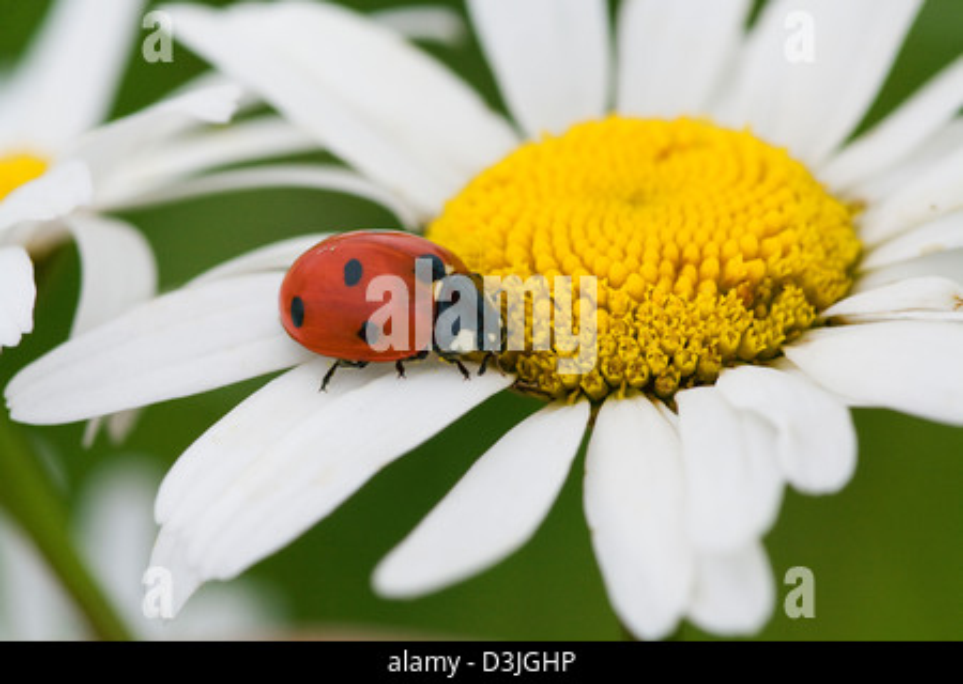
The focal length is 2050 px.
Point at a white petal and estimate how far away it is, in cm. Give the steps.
Location: (298, 462)
Edge pixels: (153, 561), (499, 377)
Span in pixels = sqrt((499 - 153)^2 + (561 - 377)^2) = 392 px
Real span ≈ 1.1 cm
Depth = focal length * real span / span in pixels = 2050 * 1.1 / 392 = 5.8 cm
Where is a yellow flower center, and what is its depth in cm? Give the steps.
Location: (660, 246)
Edge pixels: (429, 229), (852, 268)
Span in pixels = sqrt((852 - 429)^2 + (268 - 229)^2) = 425 px
Real span ≈ 1.4 cm
Depth = focal length * real span / span in pixels = 2050 * 1.4 / 425 = 6.8 cm
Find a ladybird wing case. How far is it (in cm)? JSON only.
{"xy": [349, 291], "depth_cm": 6.3}
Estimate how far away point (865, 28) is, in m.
0.075
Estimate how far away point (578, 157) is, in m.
0.073
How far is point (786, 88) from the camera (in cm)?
7.6
